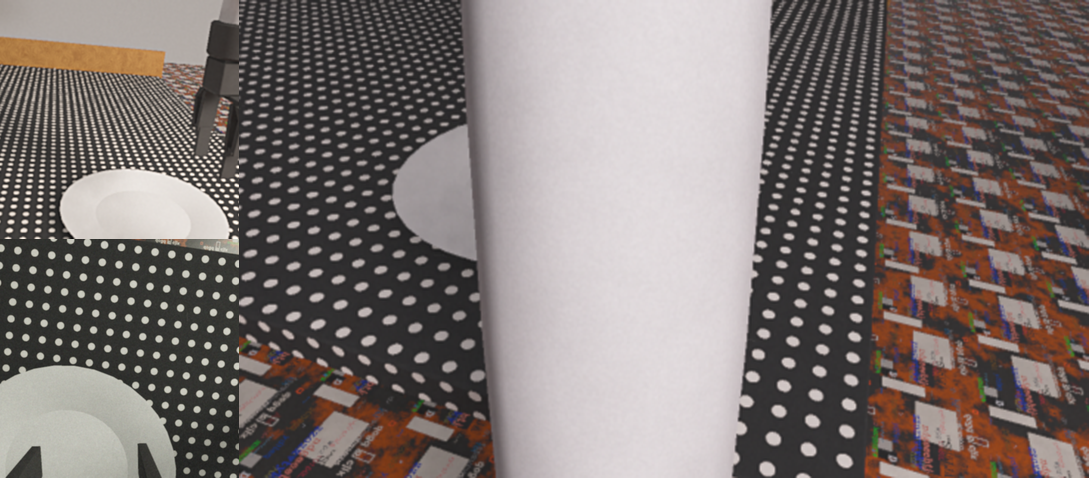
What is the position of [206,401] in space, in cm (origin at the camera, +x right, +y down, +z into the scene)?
(11.0, 5.4, 25.6)

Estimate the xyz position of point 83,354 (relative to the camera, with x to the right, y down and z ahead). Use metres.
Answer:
(-0.044, -0.005, 0.244)

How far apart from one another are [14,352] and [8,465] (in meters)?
0.143

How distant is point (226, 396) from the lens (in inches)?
10.11

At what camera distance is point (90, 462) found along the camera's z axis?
0.820 ft

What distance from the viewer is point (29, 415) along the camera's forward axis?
24.0cm

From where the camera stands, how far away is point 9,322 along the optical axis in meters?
0.237

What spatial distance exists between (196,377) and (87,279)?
18.1cm

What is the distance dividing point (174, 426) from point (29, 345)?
0.209 metres

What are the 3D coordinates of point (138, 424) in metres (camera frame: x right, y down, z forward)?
(0.022, 0.080, 0.241)

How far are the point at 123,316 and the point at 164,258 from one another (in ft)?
0.278

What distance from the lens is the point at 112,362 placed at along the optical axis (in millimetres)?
247

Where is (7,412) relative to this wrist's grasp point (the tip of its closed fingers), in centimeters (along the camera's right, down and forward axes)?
(-11.4, -0.4, 9.8)

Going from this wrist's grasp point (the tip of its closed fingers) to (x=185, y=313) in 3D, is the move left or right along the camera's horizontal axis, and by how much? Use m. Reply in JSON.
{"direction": "right", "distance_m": 0.101}

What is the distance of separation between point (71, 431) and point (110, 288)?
18.4cm

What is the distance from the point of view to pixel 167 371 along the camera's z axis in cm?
25.1

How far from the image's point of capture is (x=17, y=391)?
22.9 centimetres

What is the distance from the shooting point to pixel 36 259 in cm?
23.3

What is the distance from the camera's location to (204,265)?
0.244 meters

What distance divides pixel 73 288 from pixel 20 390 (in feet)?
0.450
